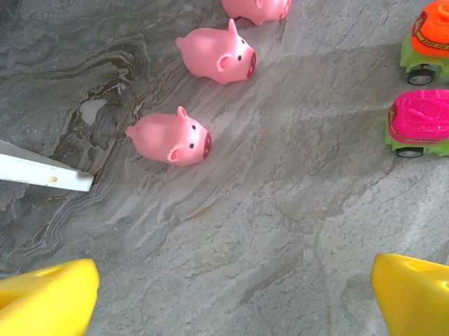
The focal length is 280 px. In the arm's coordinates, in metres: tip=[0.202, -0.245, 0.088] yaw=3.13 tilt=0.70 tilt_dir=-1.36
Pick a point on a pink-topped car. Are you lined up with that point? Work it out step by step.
Pink-topped car: at (418, 115)
Where the gripper would land if lowered vertically: (253, 255)
Error right in the picture ≈ 0.083 m
Error up in the picture ≈ 0.067 m
Picture right, in the arm's axes = (cos(yaw), sin(yaw)) = (cos(3.13), sin(3.13)) = (-1.000, 0.012)
Picture up, in the arm's axes = (-sin(yaw), cos(yaw)) = (-0.012, -1.000)
Move = error right × picture right + error up × picture up = 0.083 × (-1.000, 0.012) + 0.067 × (-0.012, -1.000) = (-0.084, -0.066) m
Goal = tip + move = (0.202, -0.245) + (-0.084, -0.066) = (0.118, -0.311) m
Distance to move = √((-0.084)² + (-0.066)²) = 0.107 m
Lined up (within 0.02 m)? 0.107 ≥ 0.02, so no
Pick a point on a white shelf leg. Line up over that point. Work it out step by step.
White shelf leg: at (22, 166)
Where the gripper would land if lowered vertically: (253, 255)
Error right in the picture ≈ -0.108 m
Error up in the picture ≈ 0.045 m
Picture right, in the arm's axes = (cos(yaw), sin(yaw)) = (cos(3.13), sin(3.13)) = (-1.000, 0.012)
Picture up, in the arm's axes = (-sin(yaw), cos(yaw)) = (-0.012, -1.000)
Move = error right × picture right + error up × picture up = -0.108 × (-1.000, 0.012) + 0.045 × (-0.012, -1.000) = (0.107, -0.046) m
Goal = tip + move = (0.202, -0.245) + (0.107, -0.046) = (0.309, -0.291) m
Distance to move = √(0.107² + (-0.046)²) = 0.116 m
Already lined up (within 0.02 m)? 0.116 ≥ 0.02, so no
